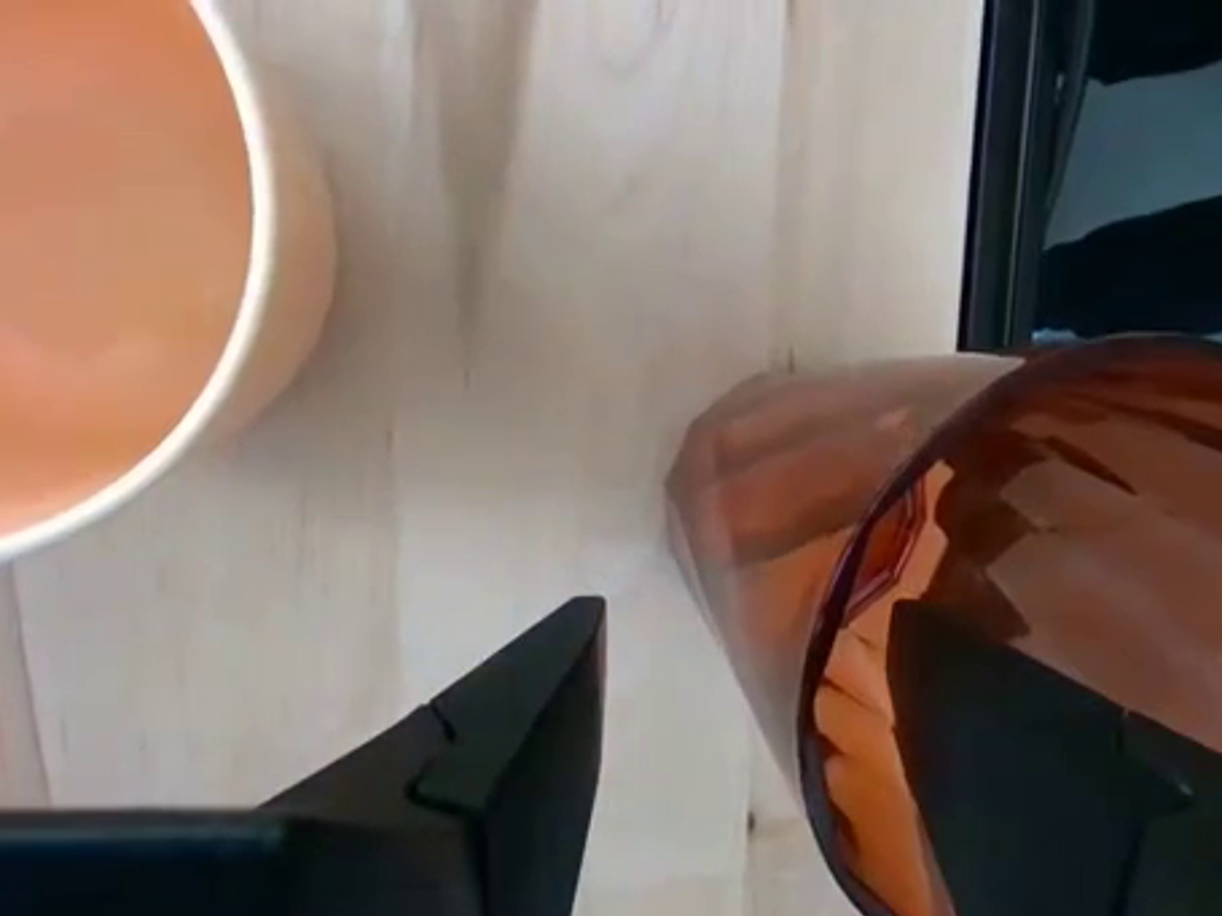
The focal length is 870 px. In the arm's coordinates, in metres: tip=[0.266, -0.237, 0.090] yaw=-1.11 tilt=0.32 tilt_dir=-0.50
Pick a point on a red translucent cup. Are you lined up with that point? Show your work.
Red translucent cup: pixel (1081, 538)
Going straight down, the gripper lands at: (609, 498)
Error right in the picture ≈ 0.072 m
Error up in the picture ≈ 0.002 m
Picture right, in the arm's axes = (cos(yaw), sin(yaw)) = (cos(-1.11), sin(-1.11)) = (0.445, -0.896)
Picture up, in the arm's axes = (-sin(yaw), cos(yaw)) = (0.896, 0.445)
Move = error right × picture right + error up × picture up = 0.072 × (0.445, -0.896) + 0.002 × (0.896, 0.445) = (0.034, -0.064) m
New position = tip + move = (0.266, -0.237) + (0.034, -0.064) = (0.300, -0.301) m
Distance to move = √(0.034² + (-0.064)²) = 0.072 m
Lined up (within 0.02 m)? 0.072 ≥ 0.02, so no
